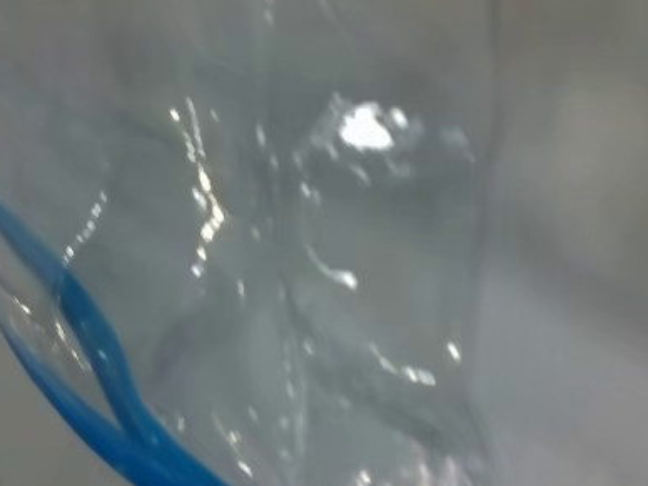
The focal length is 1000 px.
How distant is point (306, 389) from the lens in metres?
0.269

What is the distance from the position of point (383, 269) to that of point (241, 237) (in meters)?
0.061

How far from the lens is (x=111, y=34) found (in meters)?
0.343

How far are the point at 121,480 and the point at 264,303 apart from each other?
13.3 cm

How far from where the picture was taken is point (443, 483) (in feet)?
0.756

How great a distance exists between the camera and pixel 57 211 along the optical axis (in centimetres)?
37.7

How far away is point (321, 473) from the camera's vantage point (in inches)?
10.51

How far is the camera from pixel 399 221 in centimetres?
23.5

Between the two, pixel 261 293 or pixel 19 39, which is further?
pixel 19 39

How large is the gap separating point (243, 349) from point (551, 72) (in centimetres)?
13.2

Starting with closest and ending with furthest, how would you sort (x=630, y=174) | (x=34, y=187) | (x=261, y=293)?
(x=630, y=174)
(x=261, y=293)
(x=34, y=187)

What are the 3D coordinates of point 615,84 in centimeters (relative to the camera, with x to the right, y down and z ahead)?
(5.2, -2.8, 18.7)

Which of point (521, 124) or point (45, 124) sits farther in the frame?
point (45, 124)

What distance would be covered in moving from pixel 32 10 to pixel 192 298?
157 millimetres

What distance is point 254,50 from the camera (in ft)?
0.900

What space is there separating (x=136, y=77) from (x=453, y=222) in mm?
150

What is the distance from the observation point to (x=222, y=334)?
298 mm

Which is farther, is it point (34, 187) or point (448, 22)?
point (34, 187)

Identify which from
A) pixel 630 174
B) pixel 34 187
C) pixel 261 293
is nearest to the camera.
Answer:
pixel 630 174

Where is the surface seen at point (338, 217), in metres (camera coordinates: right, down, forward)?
(0.004, -0.006, 0.253)

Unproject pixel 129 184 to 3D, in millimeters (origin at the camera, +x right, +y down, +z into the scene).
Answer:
(-66, -20, 338)

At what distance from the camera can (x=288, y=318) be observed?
273 mm
